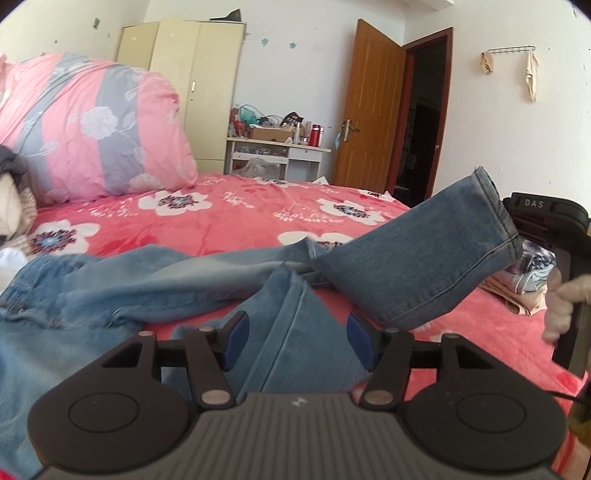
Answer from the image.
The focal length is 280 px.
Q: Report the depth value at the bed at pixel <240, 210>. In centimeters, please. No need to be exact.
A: 75 cm
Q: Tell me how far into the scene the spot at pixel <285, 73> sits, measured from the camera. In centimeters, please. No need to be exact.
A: 223 cm
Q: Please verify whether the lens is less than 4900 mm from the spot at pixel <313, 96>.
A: Yes
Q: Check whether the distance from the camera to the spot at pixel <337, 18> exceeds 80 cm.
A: Yes
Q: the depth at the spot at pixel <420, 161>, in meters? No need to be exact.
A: 2.70 m
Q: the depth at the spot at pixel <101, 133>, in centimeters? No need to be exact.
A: 59 cm
